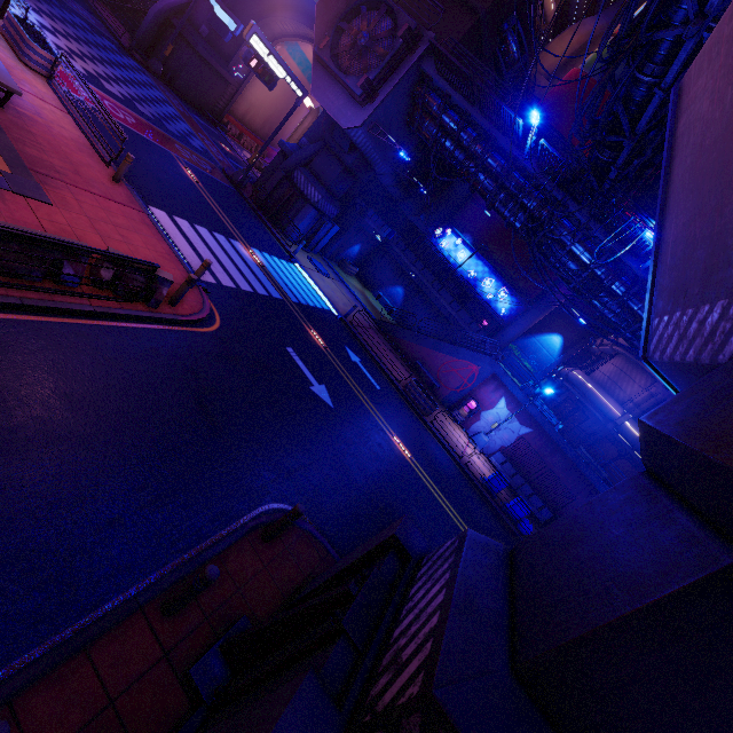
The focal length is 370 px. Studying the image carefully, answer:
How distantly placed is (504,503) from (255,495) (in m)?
17.0

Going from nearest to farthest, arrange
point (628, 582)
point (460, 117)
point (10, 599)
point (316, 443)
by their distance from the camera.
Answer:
point (628, 582), point (10, 599), point (316, 443), point (460, 117)

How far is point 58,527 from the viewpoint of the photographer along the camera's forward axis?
5.01m

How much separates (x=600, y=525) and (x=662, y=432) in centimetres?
115

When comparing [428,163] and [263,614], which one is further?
[428,163]

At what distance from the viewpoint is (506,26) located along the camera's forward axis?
2605 cm

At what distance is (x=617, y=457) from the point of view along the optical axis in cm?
2802

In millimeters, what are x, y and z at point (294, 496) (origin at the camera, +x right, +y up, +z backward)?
(-1729, -3140, -8852)

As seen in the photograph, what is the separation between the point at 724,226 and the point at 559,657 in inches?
208

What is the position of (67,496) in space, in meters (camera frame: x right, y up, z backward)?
(-4.35, -1.89, -5.32)

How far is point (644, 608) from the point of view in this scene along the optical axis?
265 cm

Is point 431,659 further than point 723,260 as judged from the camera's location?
No

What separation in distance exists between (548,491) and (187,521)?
24.1 meters

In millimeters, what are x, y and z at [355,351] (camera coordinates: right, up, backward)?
(-597, 848, -20094)

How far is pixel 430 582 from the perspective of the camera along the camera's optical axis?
14.8 feet

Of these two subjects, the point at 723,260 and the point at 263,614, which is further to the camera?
the point at 263,614

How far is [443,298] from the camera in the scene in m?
32.3

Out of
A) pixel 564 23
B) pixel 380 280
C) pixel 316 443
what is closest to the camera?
pixel 316 443

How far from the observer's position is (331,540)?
878 centimetres

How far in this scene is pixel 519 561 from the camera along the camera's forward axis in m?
4.36

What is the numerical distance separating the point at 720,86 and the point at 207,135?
33.1m

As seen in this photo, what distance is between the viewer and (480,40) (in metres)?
24.2

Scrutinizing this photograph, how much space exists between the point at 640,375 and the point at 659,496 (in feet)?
97.2
